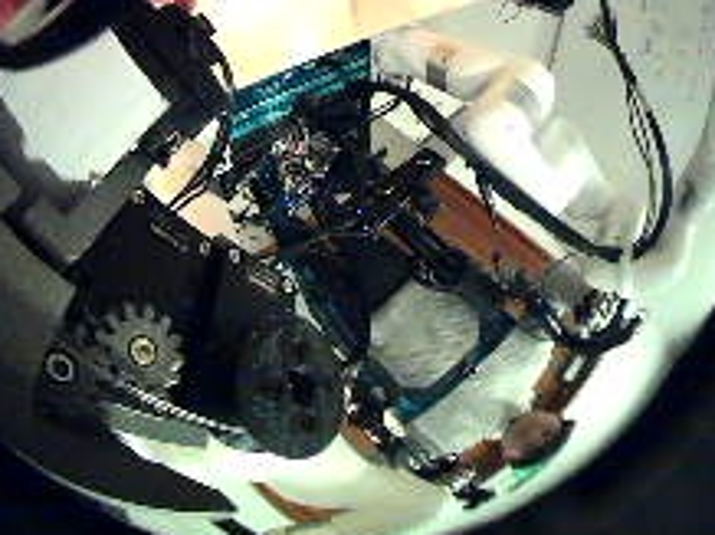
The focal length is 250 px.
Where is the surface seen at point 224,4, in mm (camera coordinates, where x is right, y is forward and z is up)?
(-141, 130, 254)

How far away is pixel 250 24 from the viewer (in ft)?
0.547

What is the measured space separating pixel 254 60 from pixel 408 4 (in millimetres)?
304

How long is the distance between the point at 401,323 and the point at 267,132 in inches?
23.21

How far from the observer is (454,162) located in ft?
5.188

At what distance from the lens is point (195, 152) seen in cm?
24.3

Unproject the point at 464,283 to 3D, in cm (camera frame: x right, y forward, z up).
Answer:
(27.9, 71.2, -6.6)

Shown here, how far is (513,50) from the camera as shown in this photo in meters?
0.742

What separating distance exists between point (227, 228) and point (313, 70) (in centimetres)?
30.2

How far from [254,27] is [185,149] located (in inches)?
7.02

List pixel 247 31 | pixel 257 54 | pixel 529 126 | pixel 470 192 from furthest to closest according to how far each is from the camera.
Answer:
pixel 470 192
pixel 529 126
pixel 257 54
pixel 247 31

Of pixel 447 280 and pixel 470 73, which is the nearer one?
pixel 470 73

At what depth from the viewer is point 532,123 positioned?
0.253 meters

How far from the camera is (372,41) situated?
0.331 meters

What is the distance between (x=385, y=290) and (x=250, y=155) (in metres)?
0.511

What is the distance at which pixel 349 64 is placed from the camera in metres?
0.347

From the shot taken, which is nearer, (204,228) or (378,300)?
(204,228)

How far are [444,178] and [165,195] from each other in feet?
5.519

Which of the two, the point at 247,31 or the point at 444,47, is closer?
the point at 247,31

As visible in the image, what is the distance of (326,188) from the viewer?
72.1cm

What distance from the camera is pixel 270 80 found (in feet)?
0.943

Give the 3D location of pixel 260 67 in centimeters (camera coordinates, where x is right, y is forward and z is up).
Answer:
(-12.2, 22.5, 23.7)

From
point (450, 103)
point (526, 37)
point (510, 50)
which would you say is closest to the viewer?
point (526, 37)
